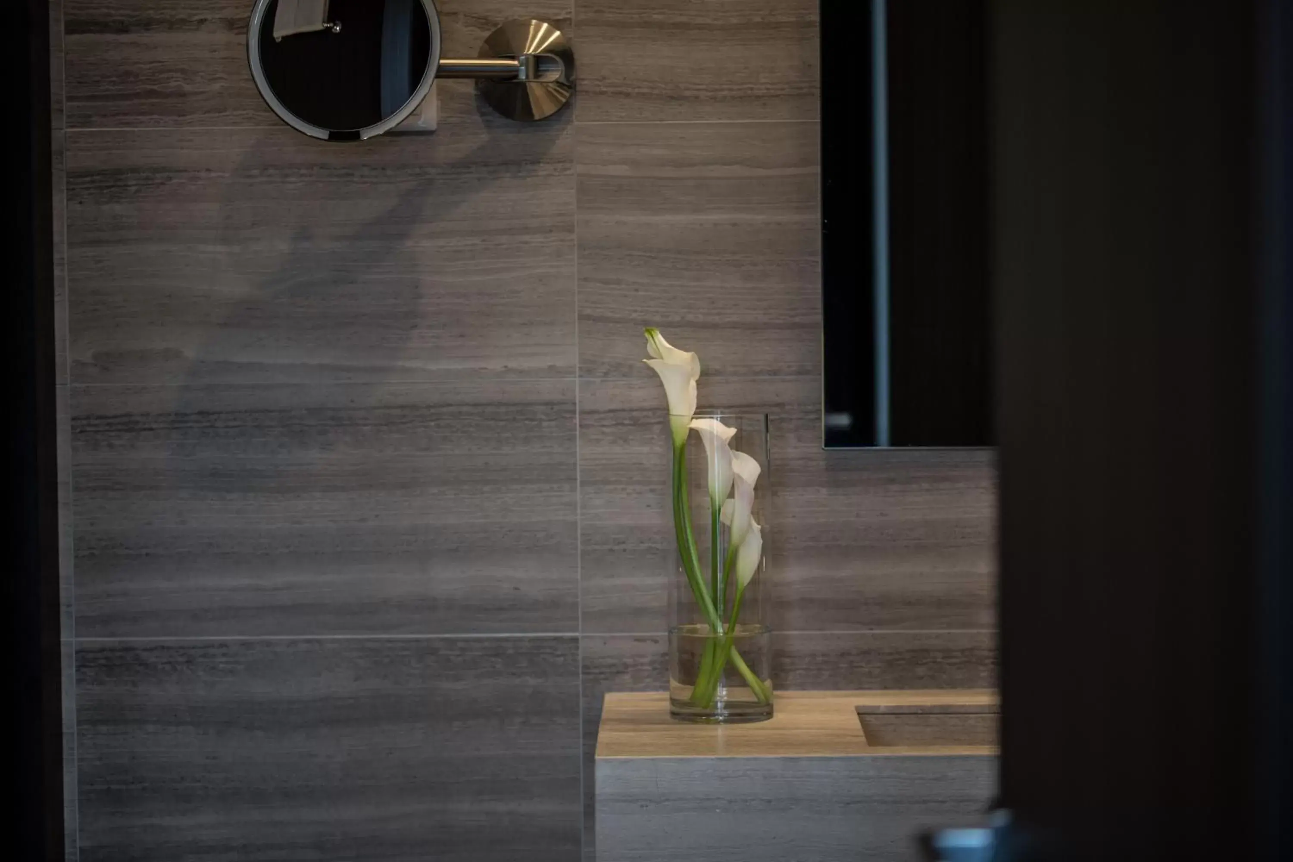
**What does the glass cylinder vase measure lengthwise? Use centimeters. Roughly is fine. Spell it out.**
thirty-two centimetres

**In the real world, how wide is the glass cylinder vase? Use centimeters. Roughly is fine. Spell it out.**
ten centimetres

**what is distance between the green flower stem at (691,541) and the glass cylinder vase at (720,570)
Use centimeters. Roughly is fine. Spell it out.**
four centimetres

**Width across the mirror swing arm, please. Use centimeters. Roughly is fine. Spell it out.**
fifteen centimetres

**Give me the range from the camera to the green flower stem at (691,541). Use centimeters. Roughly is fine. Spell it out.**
one hundred eighty-seven centimetres

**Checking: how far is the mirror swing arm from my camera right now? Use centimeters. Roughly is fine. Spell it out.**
one hundred ninety-two centimetres

